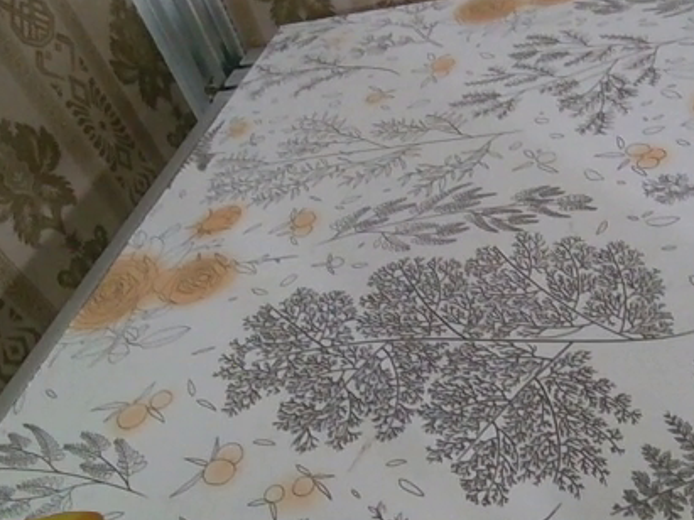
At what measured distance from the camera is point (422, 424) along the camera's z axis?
0.645 feet

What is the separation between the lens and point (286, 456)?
0.672 feet

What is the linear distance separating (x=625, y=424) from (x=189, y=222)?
221mm

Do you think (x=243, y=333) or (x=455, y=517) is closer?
(x=455, y=517)

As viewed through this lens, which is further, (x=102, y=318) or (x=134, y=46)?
(x=134, y=46)

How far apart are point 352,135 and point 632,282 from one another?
171 millimetres

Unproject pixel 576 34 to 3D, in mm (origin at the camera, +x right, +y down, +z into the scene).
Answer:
(122, -119, 342)

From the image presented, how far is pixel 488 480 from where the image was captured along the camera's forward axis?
17.6cm

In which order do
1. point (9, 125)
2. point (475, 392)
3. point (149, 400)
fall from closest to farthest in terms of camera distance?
point (475, 392), point (149, 400), point (9, 125)

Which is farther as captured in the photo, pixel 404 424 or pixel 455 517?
pixel 404 424

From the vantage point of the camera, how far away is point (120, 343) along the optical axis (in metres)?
0.272

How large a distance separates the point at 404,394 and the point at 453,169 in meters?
0.119

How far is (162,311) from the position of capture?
10.97 inches

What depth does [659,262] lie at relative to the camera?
21.2cm

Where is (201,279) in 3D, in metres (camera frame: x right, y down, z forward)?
(-0.060, 0.009, 0.286)

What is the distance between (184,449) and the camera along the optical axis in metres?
0.220

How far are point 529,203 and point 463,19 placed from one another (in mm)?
186

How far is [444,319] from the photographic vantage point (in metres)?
0.225

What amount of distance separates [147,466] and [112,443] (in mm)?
21

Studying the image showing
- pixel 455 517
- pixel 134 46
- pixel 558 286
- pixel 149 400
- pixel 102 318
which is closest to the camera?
pixel 455 517

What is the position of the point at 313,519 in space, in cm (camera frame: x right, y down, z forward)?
(-1.0, 7.4, 18.5)

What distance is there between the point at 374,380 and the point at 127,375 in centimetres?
10.0

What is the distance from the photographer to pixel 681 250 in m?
0.212
